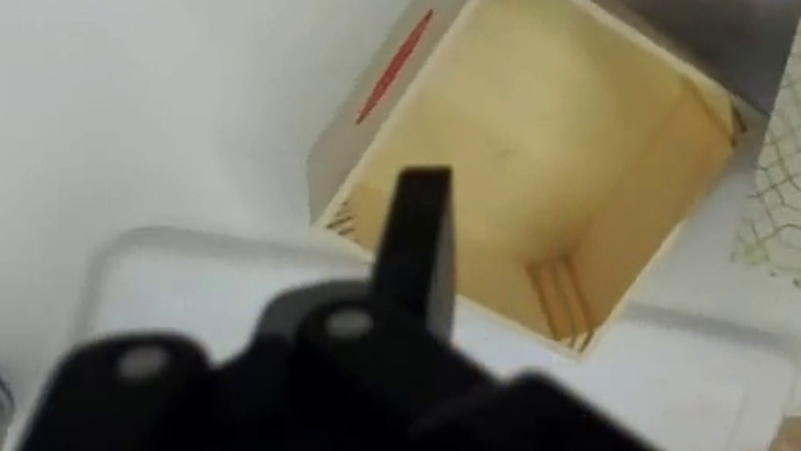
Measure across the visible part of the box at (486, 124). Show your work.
Real size ≈ 14.4 cm
Endpoints: (380, 53), (664, 244)
Size in pixels = sqrt((664 - 380)^2 + (244 - 53)^2) = 342 px
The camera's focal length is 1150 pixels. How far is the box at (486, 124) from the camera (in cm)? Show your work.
Distance from the camera = focal length * real size / size in pixels = 1150 * 14.4 / 342 = 48.4 cm
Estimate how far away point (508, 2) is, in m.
0.482
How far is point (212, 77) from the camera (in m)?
0.465
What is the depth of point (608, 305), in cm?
49.2
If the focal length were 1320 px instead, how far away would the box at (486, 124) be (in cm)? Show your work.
Distance from the camera = focal length * real size / size in pixels = 1320 * 14.4 / 342 = 55.6 cm
